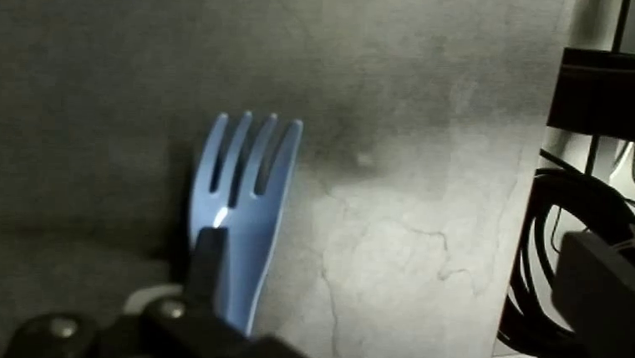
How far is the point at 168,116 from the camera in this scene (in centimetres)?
15.9

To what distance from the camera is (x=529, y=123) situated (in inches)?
8.31

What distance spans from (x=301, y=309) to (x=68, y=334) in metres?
0.097

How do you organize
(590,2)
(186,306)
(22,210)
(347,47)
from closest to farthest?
1. (186,306)
2. (22,210)
3. (347,47)
4. (590,2)

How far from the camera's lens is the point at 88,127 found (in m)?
0.152

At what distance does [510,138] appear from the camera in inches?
8.23

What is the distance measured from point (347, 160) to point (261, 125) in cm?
3.0

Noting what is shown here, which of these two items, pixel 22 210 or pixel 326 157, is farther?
pixel 326 157

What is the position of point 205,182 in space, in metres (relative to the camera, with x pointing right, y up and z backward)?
(-0.030, -0.001, -0.164)

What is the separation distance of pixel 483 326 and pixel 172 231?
0.398ft

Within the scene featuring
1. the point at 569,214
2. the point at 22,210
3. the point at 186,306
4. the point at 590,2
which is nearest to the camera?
the point at 186,306

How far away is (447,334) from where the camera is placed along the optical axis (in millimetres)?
218

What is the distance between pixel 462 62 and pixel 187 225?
9.8cm

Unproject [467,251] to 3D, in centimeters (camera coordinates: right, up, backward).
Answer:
(5.1, -2.5, -21.3)

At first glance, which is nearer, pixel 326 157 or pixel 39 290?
pixel 39 290

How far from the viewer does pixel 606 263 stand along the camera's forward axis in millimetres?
143

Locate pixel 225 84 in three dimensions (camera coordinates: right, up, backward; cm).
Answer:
(-2.5, 2.5, -16.4)

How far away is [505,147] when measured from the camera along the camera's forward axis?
209 millimetres

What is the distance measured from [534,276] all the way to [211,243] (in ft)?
1.535

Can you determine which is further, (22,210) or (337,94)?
(337,94)

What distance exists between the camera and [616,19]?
1.392 m

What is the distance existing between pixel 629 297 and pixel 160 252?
11.5cm

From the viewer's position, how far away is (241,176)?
6.66 inches
